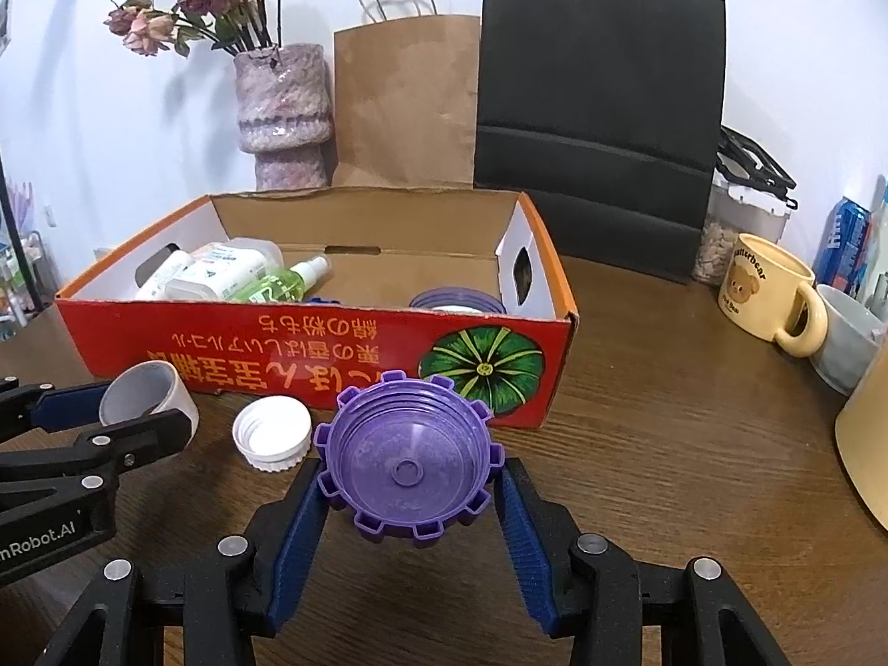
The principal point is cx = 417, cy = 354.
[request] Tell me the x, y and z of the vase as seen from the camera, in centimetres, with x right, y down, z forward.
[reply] (-16.1, -32.7, 41.4)
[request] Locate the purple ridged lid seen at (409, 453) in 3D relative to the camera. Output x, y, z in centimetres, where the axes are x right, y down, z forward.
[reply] (-0.1, 2.8, 11.7)
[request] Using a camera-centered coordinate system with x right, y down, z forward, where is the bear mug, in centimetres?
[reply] (31.6, -5.9, 26.9)
